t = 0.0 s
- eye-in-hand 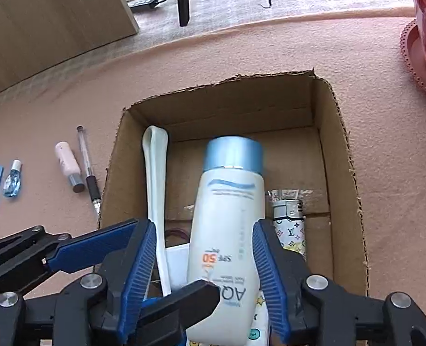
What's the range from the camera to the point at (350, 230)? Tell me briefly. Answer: 160 mm from the camera.
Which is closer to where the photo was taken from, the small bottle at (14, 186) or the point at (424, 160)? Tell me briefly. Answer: It's the point at (424, 160).
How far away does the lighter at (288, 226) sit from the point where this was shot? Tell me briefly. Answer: The lighter at (288, 226) sits about 201 mm away.
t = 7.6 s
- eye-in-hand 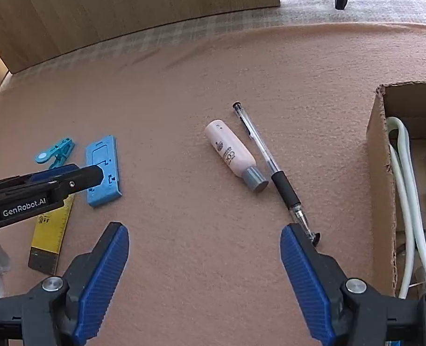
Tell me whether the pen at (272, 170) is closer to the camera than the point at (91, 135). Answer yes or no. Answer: yes
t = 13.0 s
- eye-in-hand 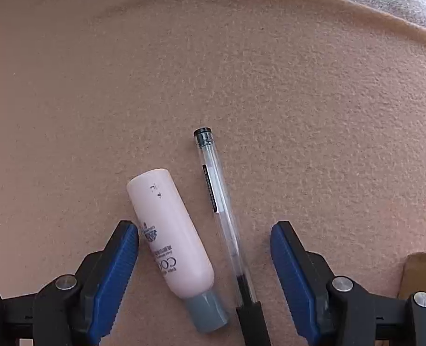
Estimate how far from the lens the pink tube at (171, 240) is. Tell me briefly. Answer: Roughly 110 mm from the viewpoint.
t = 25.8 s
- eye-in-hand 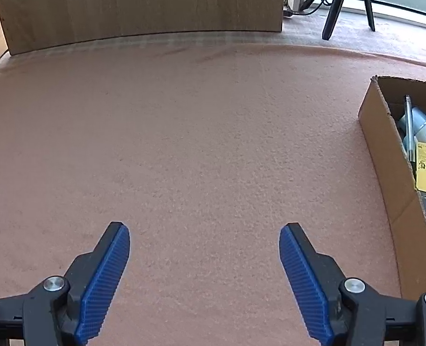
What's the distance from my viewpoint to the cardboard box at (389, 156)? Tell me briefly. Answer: Estimated at 244 mm.
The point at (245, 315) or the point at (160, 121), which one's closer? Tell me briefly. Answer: The closer one is the point at (245, 315).
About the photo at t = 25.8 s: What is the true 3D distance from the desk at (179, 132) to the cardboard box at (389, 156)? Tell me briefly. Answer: They're about 226 mm apart.
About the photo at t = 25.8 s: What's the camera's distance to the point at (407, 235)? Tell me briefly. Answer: Estimated at 207 mm.
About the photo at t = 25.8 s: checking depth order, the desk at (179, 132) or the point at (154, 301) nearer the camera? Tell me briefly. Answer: The point at (154, 301), I think.
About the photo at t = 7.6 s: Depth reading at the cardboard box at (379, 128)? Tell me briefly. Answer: About 161 mm.
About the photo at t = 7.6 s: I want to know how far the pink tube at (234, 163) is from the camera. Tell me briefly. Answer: About 227 mm.
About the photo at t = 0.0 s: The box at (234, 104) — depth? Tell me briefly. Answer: 231 mm.
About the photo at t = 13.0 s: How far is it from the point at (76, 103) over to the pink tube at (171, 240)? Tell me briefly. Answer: 97 mm or so.
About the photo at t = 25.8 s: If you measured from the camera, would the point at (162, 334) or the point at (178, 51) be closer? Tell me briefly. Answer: The point at (162, 334), by the look of it.
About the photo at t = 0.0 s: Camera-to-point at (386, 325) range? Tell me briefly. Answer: It's about 64 mm away.
